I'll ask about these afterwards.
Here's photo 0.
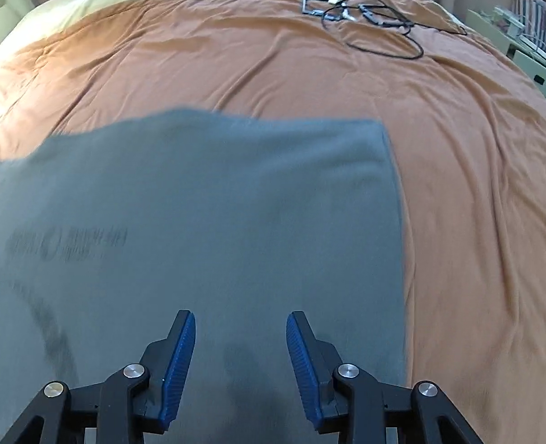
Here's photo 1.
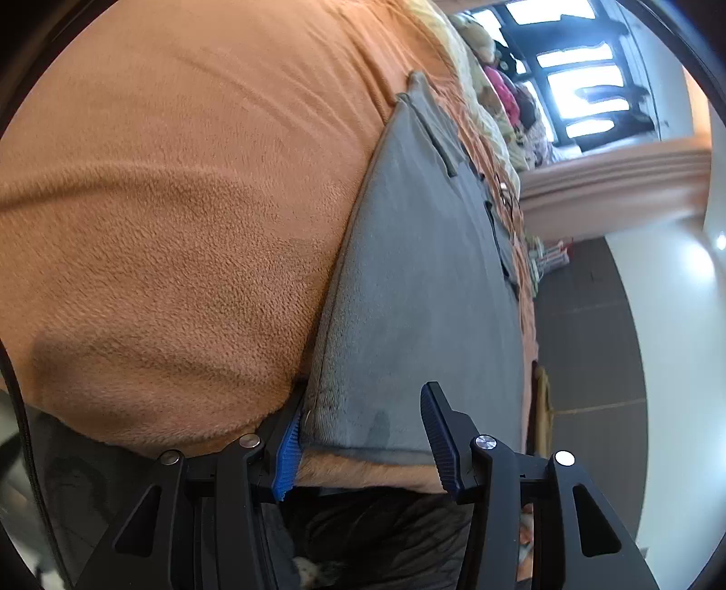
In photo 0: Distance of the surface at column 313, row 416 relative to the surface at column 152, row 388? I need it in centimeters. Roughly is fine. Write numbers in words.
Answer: Five centimetres.
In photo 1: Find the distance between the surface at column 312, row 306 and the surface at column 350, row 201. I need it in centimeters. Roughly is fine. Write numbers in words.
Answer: Eight centimetres.
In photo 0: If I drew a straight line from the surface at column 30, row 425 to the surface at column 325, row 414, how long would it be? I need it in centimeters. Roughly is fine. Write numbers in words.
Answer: Eight centimetres.
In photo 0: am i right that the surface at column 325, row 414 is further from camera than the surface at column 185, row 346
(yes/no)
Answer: No.
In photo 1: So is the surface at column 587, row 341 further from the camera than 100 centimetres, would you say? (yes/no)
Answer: Yes.
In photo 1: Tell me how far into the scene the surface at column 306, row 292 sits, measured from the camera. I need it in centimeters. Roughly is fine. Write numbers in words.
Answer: Thirteen centimetres.
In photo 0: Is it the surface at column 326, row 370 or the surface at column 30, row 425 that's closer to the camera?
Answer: The surface at column 30, row 425.
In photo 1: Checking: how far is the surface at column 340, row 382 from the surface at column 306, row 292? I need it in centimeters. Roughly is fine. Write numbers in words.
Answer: Four centimetres.
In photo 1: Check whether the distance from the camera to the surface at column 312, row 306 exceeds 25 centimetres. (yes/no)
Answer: No.
